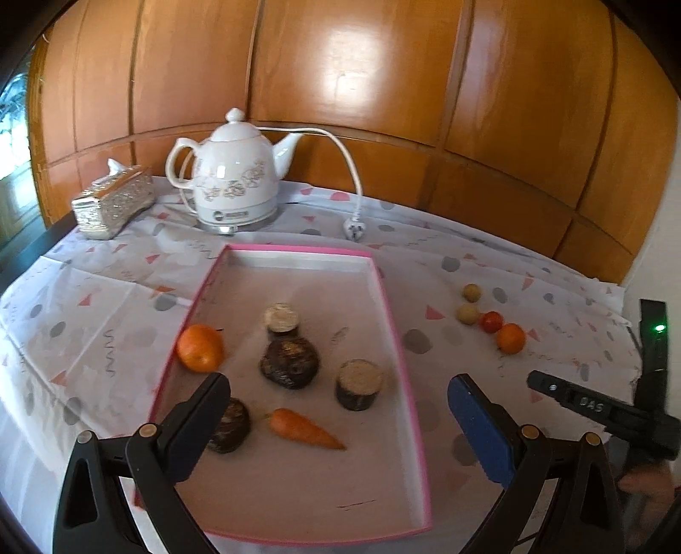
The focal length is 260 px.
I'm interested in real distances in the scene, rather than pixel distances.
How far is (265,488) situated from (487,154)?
23.28 inches

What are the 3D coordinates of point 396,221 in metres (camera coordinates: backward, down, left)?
(-0.482, -0.145, -0.112)

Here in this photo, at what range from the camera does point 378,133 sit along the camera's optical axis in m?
0.420

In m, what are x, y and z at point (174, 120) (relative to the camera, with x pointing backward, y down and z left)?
(-0.418, -0.412, 0.383)

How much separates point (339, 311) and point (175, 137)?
0.585 meters

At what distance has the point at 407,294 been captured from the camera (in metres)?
0.321

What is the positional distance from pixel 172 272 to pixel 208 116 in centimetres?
38.5

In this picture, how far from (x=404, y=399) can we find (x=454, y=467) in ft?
0.253

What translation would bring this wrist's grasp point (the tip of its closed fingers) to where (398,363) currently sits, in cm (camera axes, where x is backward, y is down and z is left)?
(-7.7, 2.0, -5.0)

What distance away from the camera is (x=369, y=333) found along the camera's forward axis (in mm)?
259

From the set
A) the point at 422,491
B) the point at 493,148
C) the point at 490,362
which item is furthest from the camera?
the point at 493,148

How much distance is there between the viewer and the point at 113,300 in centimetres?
24.2

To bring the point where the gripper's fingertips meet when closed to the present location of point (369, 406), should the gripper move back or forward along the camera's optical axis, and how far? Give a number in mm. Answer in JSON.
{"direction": "forward", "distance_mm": 67}

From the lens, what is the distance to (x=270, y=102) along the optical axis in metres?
0.396

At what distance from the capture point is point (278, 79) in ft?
1.190

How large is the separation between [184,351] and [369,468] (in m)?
0.167

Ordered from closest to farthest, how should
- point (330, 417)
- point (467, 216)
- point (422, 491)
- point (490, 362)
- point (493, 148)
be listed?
point (422, 491) < point (330, 417) < point (490, 362) < point (493, 148) < point (467, 216)

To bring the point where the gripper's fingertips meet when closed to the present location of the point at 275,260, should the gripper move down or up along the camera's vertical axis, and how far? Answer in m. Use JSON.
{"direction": "up", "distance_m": 0.080}

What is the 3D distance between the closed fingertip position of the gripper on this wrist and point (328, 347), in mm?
111

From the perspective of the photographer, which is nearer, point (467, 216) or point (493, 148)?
point (493, 148)

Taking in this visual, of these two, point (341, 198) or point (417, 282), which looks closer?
point (417, 282)

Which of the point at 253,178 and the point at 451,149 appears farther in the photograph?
the point at 451,149

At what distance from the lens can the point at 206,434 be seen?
0.078 metres

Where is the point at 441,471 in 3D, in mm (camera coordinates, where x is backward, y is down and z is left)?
(-160, 137, -82)

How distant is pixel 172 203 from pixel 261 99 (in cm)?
28.3

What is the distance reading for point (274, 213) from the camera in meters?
0.445

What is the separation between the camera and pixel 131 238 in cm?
35.0
